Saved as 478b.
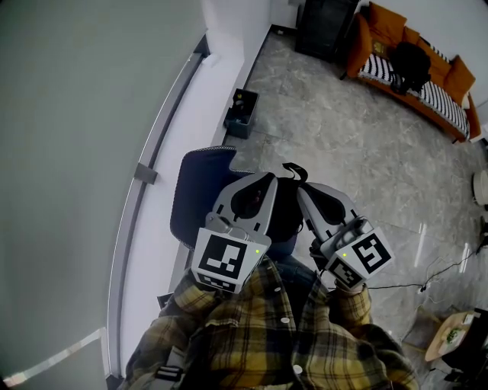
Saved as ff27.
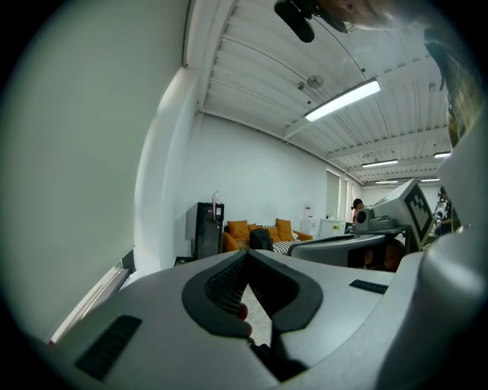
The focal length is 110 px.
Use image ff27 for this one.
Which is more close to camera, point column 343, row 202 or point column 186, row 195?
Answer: Point column 186, row 195.
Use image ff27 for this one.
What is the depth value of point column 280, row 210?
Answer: 2.48 m.
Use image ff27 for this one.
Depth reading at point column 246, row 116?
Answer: 2.05 m.
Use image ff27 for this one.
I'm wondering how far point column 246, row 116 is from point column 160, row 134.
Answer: 1.83 m.
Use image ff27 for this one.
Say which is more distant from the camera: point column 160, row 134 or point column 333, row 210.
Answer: Point column 333, row 210.
